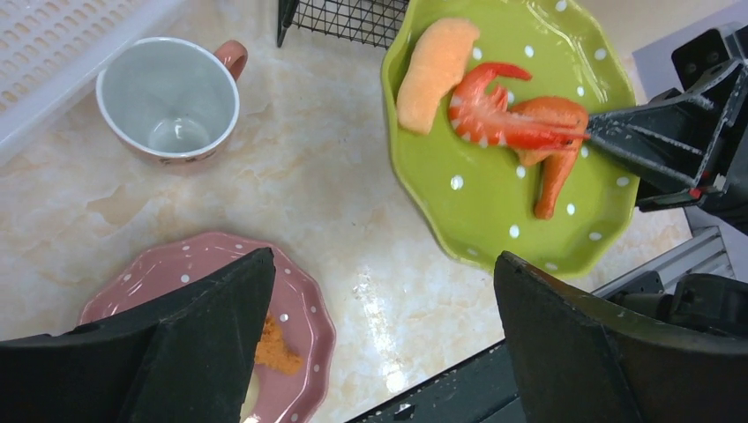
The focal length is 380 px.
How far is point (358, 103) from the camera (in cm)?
41.4
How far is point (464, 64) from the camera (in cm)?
21.3
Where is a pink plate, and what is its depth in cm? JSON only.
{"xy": [175, 263], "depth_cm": 30.6}
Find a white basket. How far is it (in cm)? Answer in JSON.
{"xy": [63, 35], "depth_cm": 30.7}
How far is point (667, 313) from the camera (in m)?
0.448
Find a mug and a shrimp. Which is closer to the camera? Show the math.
Mug: at (167, 92), depth: about 29.4 cm
Shrimp: at (487, 125), depth: about 20.8 cm
Comparison: 20.8 < 29.4
Closer to the camera: shrimp
